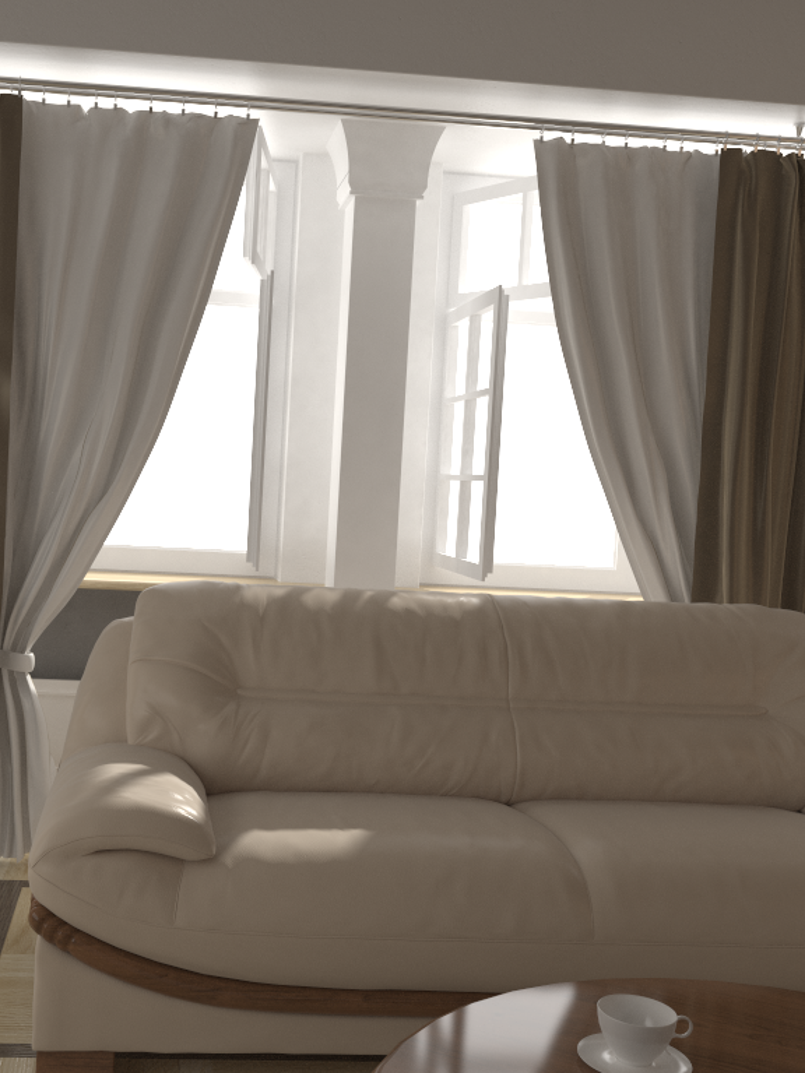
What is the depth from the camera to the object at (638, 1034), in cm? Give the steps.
Edges: (600, 1028), (692, 1028)
Physical size parallel to the image plane ≈ 12.6 cm
Apparent size = 692 - 600 = 92 px
Focal length ≈ 1240 px
Depth = focal length · physical size / apparent size = 1240 · 12.6 / 92 = 169.8 cm
